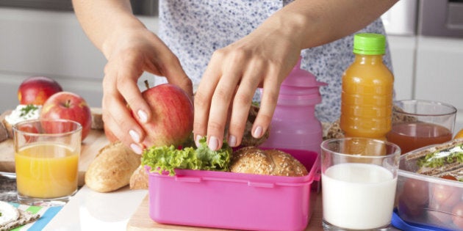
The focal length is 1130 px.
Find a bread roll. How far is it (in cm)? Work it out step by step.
Position in the image: (266, 163)
Edges: (231, 158), (306, 169)
Size in pixels = sqrt((306 - 231)^2 + (169 - 158)^2) = 76 px
Real size ≈ 9.2 cm
Depth = focal length * real size / size in pixels = 1130 * 9.2 / 76 = 136.8 cm
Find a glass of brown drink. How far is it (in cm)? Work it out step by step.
Position in the image: (421, 124)
Edges: (387, 134), (455, 116)
Size in pixels = sqrt((455 - 387)^2 + (134 - 116)^2) = 70 px
Real size ≈ 9.5 cm
Depth = focal length * real size / size in pixels = 1130 * 9.5 / 70 = 153.4 cm
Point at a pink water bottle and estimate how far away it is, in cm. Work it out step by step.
Position in the image: (297, 114)
Edges: (292, 148), (300, 59)
Size in pixels = sqrt((300 - 292)^2 + (148 - 59)^2) = 89 px
Real size ≈ 11.8 cm
Depth = focal length * real size / size in pixels = 1130 * 11.8 / 89 = 149.8 cm
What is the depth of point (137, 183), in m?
1.562
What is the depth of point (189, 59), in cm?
192.0
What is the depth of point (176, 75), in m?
1.533
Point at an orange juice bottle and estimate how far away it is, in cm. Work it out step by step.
Position in the image: (367, 90)
Edges: (365, 136), (370, 34)
Size in pixels = sqrt((370 - 365)^2 + (136 - 34)^2) = 102 px
Real size ≈ 13.3 cm
Depth = focal length * real size / size in pixels = 1130 * 13.3 / 102 = 147.3 cm
